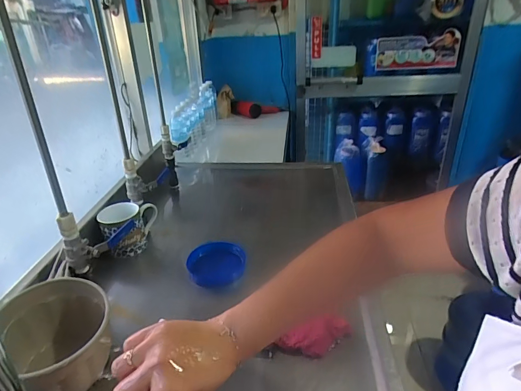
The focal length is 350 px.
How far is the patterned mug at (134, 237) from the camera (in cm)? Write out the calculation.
Edge pixels: (96, 216), (157, 215)
Physical span ~ 13.9 cm
Apparent span = sqrt((157 - 96)**2 + (216 - 215)**2) = 61 px
Depth = focal length * physical span / apparent span = 350 * 13.9 / 61 = 79.8 cm
